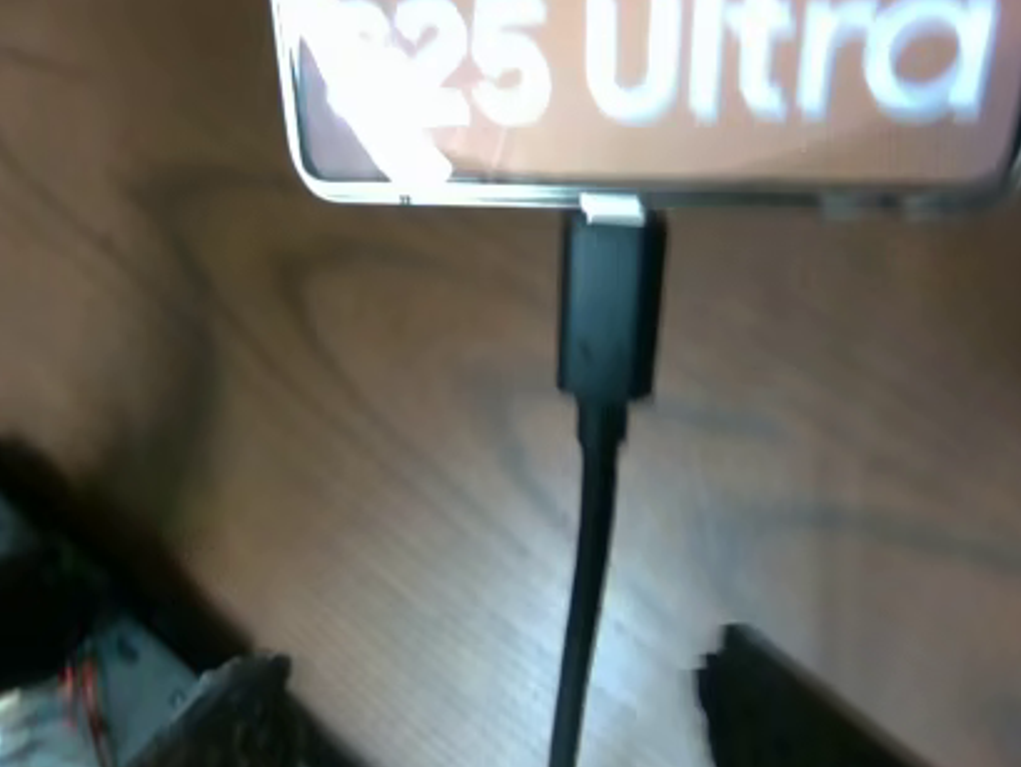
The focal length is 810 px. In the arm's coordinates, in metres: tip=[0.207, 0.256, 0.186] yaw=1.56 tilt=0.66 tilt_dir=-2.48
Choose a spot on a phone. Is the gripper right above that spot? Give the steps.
Phone: pixel (495, 83)
Spot straight below the gripper: (727, 557)
Gap right in the picture ~ 0.009 m (as if seen from straight overhead; perspective puts the point's pixel left of the landing spot)
Gap up in the picture ~ 0.069 m
Picture right, in the arm's axes = (cos(yaw), sin(yaw)) = (cos(1.56), sin(1.56)) = (0.011, 1.000)
Picture up, in the arm's axes = (-sin(yaw), cos(yaw)) = (-1.000, 0.011)
Move = gap right * picture right + gap up * picture up = 0.009 * (0.011, 1.000) + 0.069 * (-1.000, 0.011) = (-0.069, 0.010) m
Target = tip + move = (0.207, 0.256) + (-0.069, 0.010) = (0.138, 0.266) m
Distance to move = sqrt((-0.069)**2 + 0.010**2) = 0.070 m
Lined up (within 0.02 m)? 0.070 >= 0.02, so no
